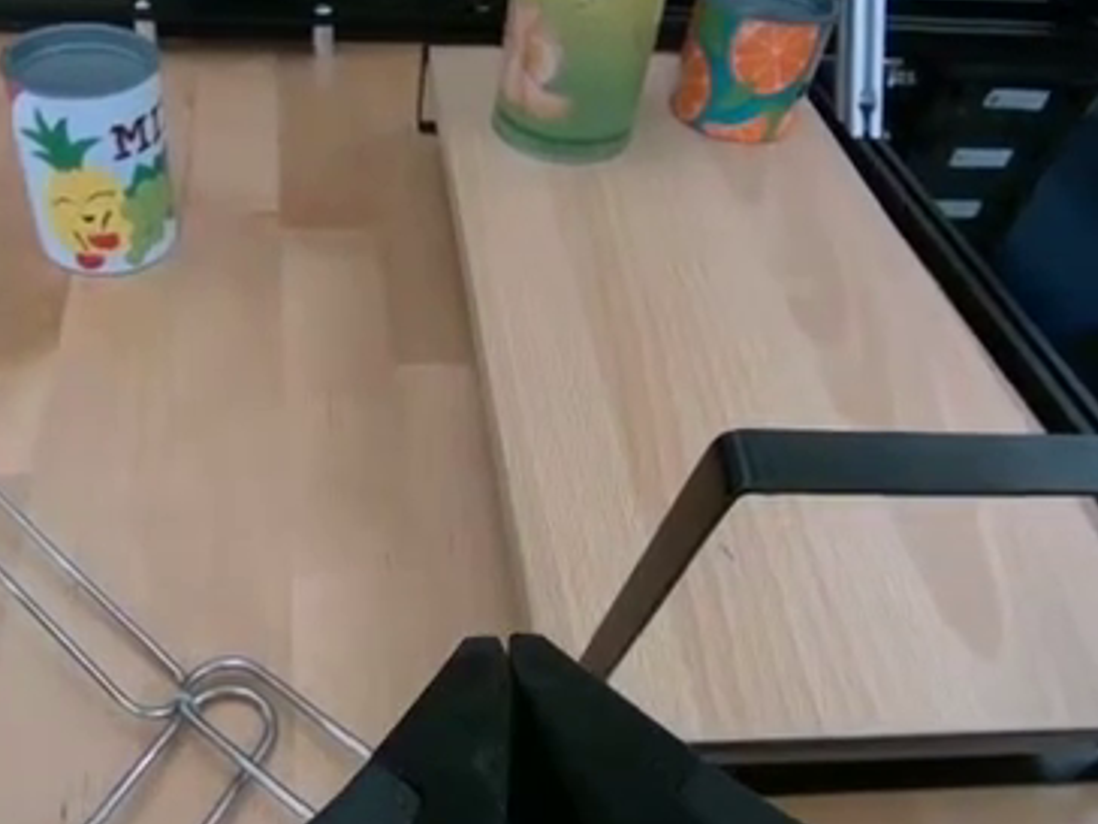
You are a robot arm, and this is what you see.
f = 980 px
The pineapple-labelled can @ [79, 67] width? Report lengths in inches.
2 inches
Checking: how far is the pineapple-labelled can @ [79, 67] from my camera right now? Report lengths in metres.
0.40 metres
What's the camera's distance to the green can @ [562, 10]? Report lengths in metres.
0.40 metres
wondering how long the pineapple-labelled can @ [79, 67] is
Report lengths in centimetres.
10 centimetres
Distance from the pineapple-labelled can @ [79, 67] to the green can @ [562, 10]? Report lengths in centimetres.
20 centimetres
